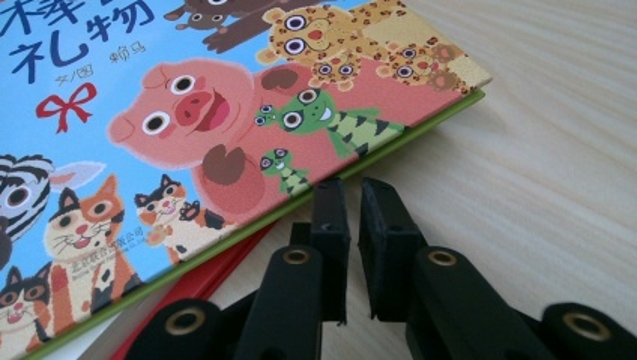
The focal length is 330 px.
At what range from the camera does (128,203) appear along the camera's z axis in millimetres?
90

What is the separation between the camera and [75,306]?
79 mm

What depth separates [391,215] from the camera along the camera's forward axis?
0.073m

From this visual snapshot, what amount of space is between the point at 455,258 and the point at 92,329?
0.292 feet

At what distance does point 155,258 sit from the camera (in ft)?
0.268

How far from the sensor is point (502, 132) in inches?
5.26

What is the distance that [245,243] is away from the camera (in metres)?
0.096

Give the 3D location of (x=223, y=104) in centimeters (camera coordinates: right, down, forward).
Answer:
(-2.9, -2.4, 10.1)

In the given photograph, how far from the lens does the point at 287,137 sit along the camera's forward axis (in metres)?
0.093

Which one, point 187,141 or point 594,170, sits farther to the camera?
point 594,170

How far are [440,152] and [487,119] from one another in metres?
0.026

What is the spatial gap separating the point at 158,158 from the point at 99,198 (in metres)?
0.019

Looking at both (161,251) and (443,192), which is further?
(443,192)

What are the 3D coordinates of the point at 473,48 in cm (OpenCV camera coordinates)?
(7.4, -6.2, 15.3)

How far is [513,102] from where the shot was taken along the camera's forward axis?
139 mm

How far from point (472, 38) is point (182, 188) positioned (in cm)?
14.8

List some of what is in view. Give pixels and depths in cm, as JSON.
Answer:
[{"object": "red book", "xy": [203, 282], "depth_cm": 9.1}]

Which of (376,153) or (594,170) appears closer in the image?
(376,153)
